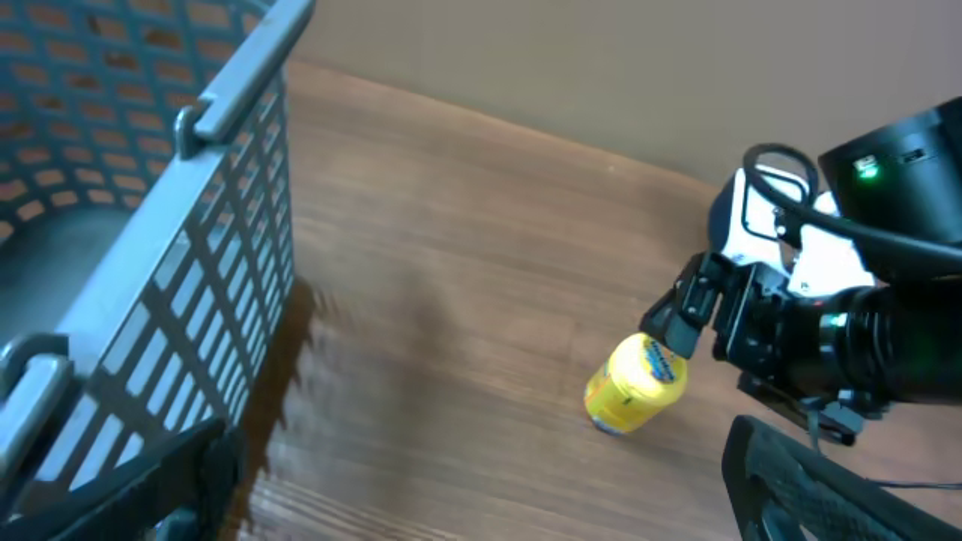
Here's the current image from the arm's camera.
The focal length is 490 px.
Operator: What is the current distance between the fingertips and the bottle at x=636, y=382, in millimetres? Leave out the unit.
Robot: 294
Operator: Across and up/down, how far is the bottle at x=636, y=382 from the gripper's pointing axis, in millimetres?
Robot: 115 to the right, 160 down
